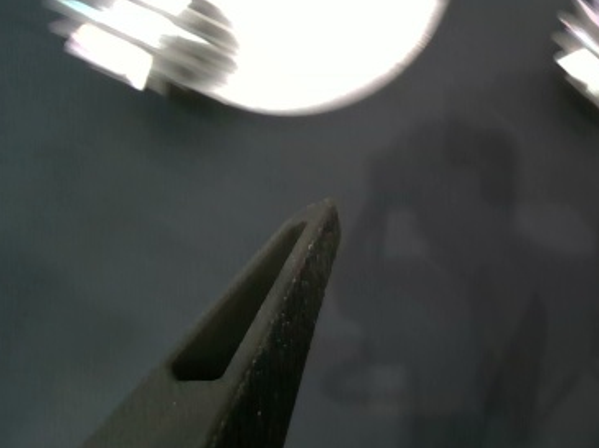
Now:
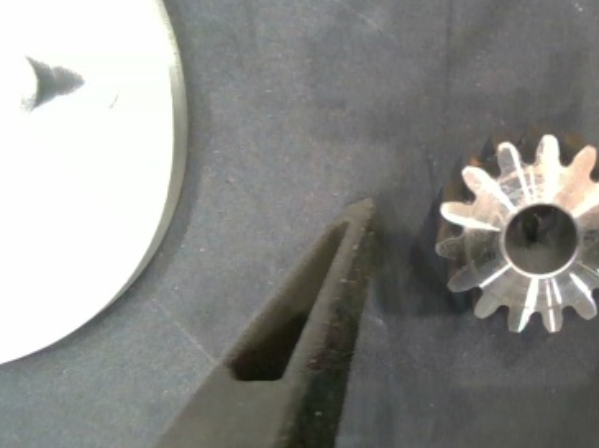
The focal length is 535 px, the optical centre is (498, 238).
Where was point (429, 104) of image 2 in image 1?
out of view
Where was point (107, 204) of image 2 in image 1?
[372, 3]
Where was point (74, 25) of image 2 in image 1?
out of view
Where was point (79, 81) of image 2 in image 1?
out of view
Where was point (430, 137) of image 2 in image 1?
out of view
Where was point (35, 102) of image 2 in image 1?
out of view
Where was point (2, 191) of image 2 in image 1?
out of view
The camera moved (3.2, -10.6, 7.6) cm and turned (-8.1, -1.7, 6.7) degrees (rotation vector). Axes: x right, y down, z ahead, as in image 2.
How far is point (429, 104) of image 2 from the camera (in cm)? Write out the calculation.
Match in image 1: out of view, so can't triangulate
Estimated depth: about 12.1 cm
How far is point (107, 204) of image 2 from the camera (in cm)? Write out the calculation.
Match in image 1: (372, 3)
Lens distortion: small
Without the rotation = (372, 3) rotated by (8.1, 1.7, -6.7) degrees = (347, -74)
Shift in y = -74 - 204 = -278 px
Pixels from centre = -74 - 238 = -312 px
Depth = (focal length * move down - pixels from centre * move ahead) / shift = (535 * (-10.6) - (-312) * 7.6) / (-278) = (-5671 - (-2371.2)) / (-278) = -3299.8 / (-278) = 11.9 cm
